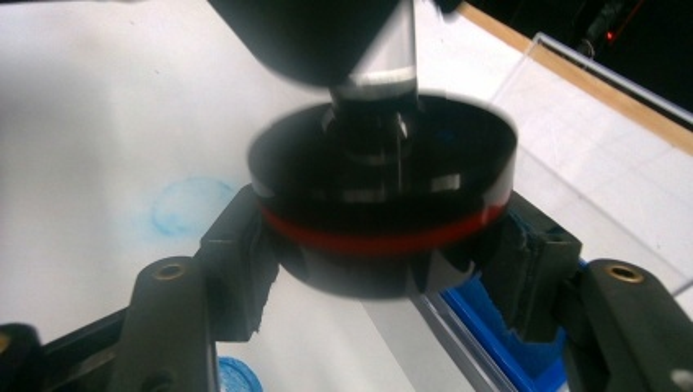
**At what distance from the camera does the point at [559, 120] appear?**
32.1cm

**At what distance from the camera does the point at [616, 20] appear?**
142.0cm

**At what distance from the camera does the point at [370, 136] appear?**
7.8cm

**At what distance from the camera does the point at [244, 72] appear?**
29.6cm

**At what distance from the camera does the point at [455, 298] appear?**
16.6cm

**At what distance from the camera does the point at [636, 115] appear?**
39.1cm

